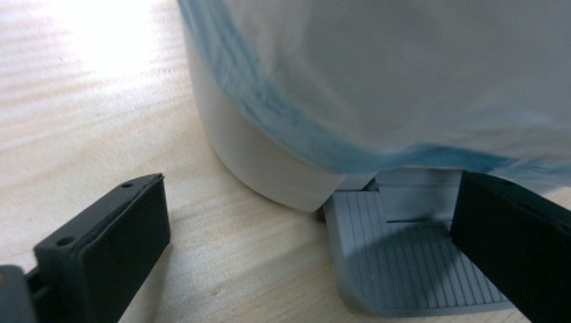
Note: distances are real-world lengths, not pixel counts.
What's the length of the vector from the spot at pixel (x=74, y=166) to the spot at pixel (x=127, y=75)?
4.9 centimetres

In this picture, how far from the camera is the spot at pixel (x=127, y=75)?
13.3 centimetres

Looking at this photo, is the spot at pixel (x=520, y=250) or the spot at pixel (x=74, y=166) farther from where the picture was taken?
the spot at pixel (x=74, y=166)

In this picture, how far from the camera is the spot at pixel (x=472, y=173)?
8.3 centimetres

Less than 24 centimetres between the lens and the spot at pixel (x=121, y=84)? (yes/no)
yes

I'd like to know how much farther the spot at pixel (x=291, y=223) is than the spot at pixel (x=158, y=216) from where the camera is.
3.3 centimetres

